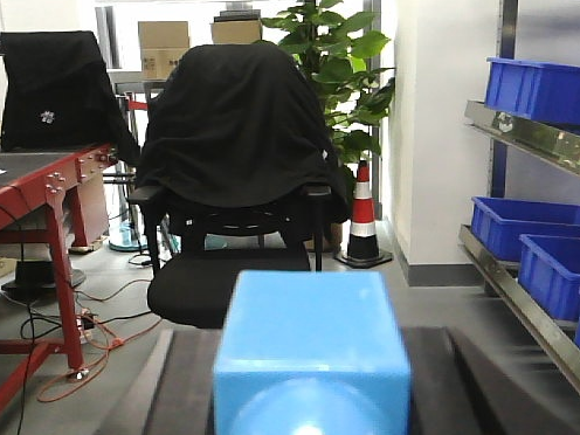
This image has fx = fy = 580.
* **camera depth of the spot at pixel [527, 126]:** 1.679 m
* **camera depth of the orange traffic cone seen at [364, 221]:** 2.793 m
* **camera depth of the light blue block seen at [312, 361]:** 0.082 m
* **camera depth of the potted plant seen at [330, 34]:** 2.737 m
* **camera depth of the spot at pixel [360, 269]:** 2.795 m
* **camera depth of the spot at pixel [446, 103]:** 2.284 m
